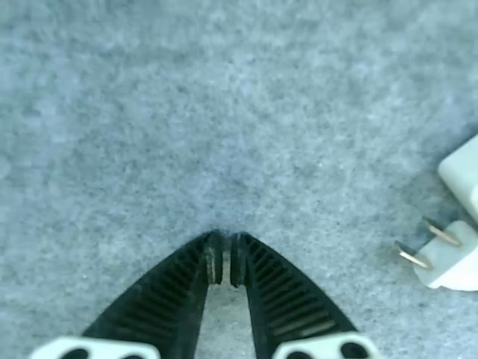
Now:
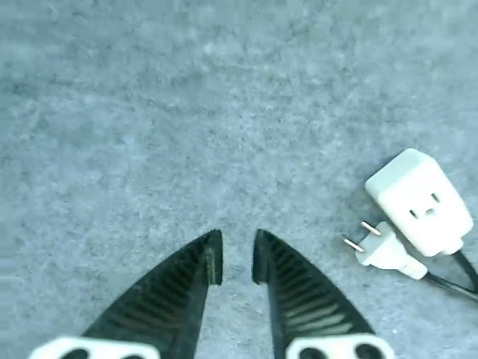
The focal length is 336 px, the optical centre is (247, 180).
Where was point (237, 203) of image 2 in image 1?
[231, 200]
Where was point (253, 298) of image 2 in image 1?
hidden
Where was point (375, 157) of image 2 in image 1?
[456, 123]
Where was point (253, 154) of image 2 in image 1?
[253, 124]
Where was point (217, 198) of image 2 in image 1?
[199, 195]
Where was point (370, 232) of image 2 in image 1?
[436, 237]
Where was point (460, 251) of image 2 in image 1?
out of view
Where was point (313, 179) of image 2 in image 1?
[351, 160]
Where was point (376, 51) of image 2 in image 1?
out of view
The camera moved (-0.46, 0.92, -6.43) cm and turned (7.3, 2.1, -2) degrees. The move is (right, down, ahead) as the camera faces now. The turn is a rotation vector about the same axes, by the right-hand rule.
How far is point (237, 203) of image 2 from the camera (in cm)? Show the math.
In image 1: (231, 200)
Lens distortion: small
Corrected for the turn = (231, 200) rotated by (-7.3, -2.1, 2) degrees = (217, 243)
Parallax in y = 243 − 203 = 40 px
Pixels from centre = 243 − 180 = 63 px
Depth = (focal length × move down − pixels from centre × move ahead) / parallax = (336 × 0.92 − 63 × (-6.43)) / 40 = (309.12 − (-405.09)) / 40 = 714.21 / 40 = 17.9 cm
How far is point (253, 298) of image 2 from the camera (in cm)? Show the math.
In image 1: hidden, so can't triangulate
Depth ≈ 19.7 cm
